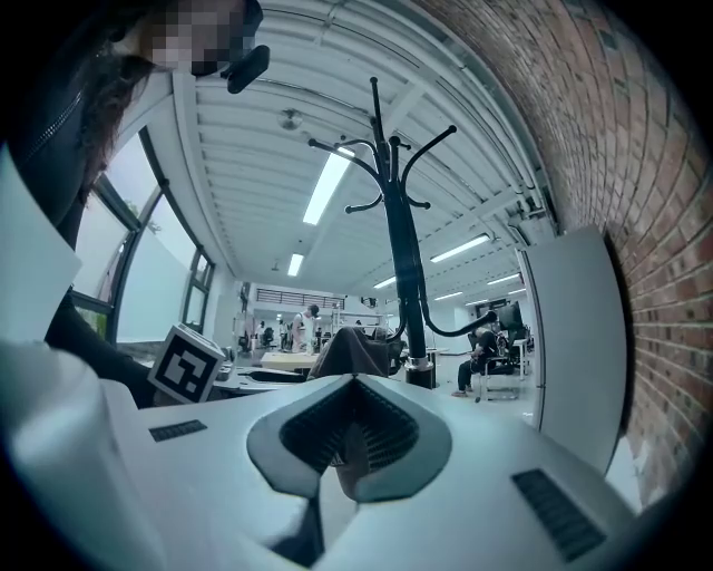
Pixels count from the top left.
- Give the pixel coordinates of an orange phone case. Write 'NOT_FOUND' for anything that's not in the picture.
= NOT_FOUND
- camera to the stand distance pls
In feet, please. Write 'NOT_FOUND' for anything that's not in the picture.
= 1.0
